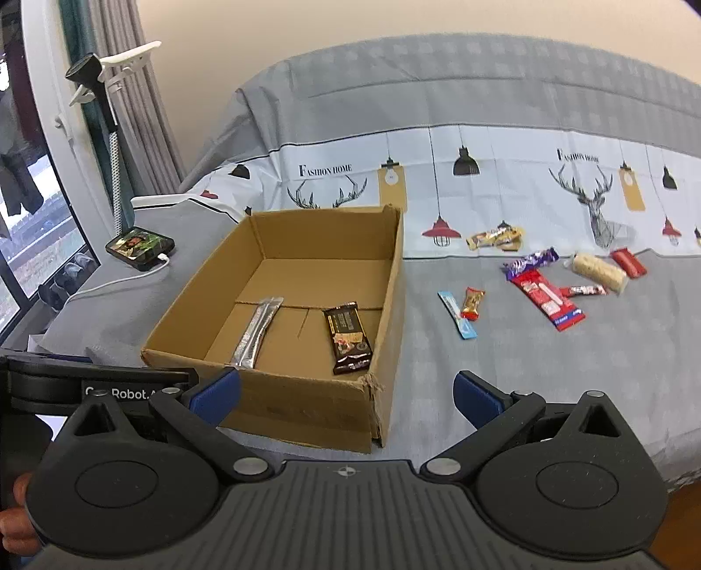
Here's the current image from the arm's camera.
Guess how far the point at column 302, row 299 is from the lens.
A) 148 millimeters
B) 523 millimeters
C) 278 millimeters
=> B
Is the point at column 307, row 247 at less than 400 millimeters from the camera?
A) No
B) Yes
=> A
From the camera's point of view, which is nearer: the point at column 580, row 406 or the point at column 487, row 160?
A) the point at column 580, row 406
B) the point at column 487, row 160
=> A
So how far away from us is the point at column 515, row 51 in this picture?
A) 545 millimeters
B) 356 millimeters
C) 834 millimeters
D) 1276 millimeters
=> A
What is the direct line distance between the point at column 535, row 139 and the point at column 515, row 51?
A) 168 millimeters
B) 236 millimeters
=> B
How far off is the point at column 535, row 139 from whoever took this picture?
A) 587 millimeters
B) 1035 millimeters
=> A
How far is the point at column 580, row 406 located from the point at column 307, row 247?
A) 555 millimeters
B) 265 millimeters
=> A
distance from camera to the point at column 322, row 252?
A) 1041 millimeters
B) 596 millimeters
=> B
